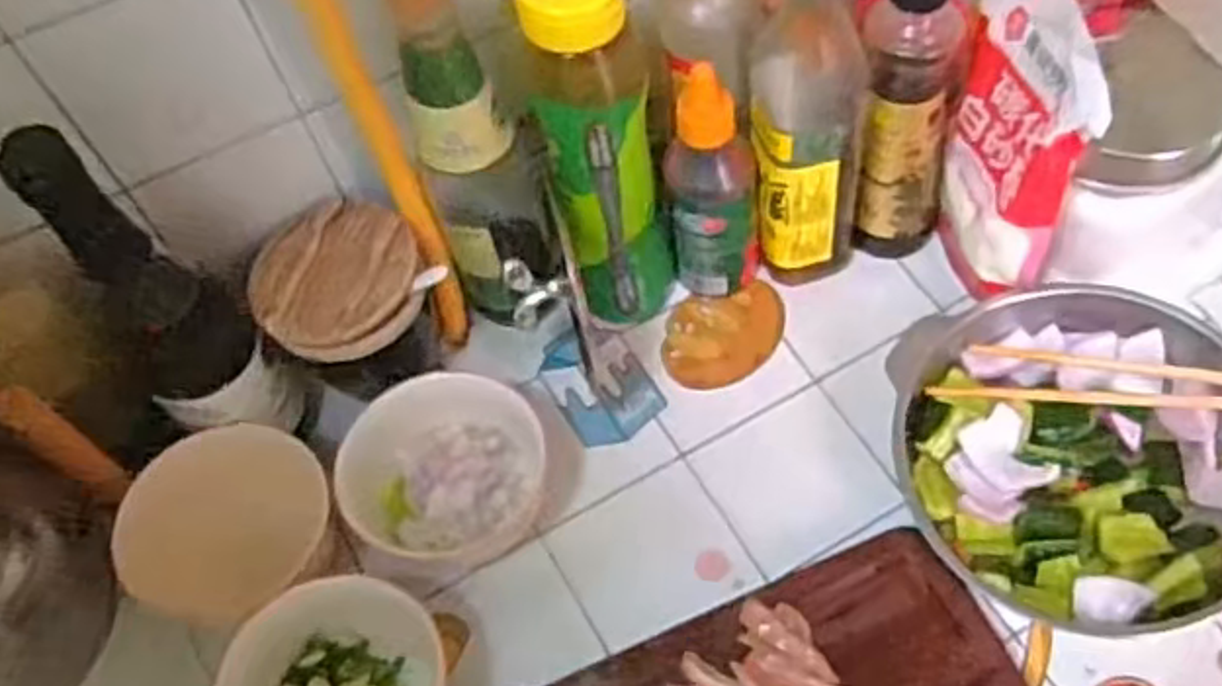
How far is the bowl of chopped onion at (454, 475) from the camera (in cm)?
63.1
